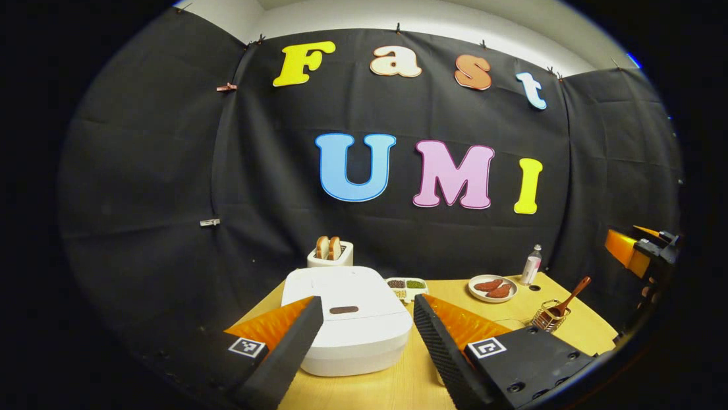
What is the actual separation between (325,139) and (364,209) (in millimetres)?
375

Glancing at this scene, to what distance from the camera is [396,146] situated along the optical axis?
2.707 feet

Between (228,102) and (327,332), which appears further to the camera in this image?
(228,102)

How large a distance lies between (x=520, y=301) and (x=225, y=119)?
5.036 feet

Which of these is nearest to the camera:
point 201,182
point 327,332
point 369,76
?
point 327,332

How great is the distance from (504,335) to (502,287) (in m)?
0.79

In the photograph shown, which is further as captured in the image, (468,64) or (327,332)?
(468,64)

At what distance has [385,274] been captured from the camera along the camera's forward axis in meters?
0.88

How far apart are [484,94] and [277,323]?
114.0 centimetres

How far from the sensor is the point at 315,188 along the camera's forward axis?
87.1 cm

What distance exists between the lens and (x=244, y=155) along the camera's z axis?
0.84 metres

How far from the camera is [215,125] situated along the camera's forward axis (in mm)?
741

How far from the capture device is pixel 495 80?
0.74 m

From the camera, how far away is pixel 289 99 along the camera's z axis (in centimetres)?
82.7

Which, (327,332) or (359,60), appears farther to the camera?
(359,60)

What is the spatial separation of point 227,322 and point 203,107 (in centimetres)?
117.7

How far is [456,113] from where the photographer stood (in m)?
0.79

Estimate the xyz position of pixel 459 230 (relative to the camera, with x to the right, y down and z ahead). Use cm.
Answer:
(41.0, 12.4, 83.5)

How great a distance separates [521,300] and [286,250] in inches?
40.23

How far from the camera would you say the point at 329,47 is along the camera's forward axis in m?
0.78

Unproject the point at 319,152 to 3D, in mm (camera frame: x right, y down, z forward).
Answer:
(-190, -252, 855)

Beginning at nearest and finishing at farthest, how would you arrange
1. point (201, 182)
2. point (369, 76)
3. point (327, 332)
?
point (327, 332) → point (201, 182) → point (369, 76)

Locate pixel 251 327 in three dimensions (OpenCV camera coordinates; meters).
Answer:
(-0.062, 0.076, 0.085)
